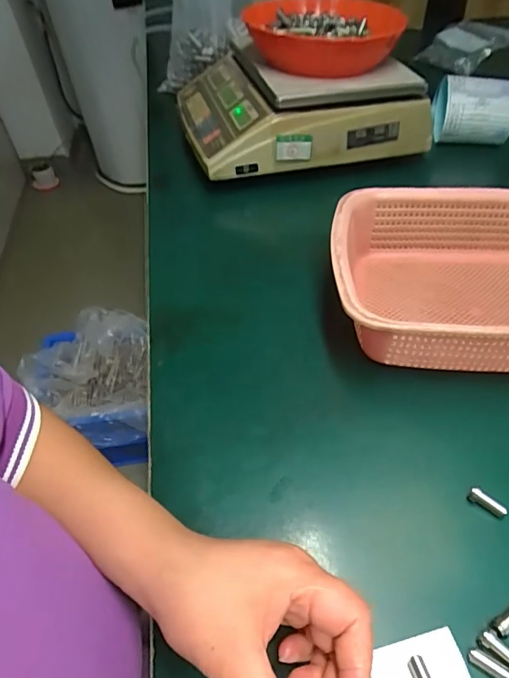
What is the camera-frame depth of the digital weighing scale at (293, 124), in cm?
69.3
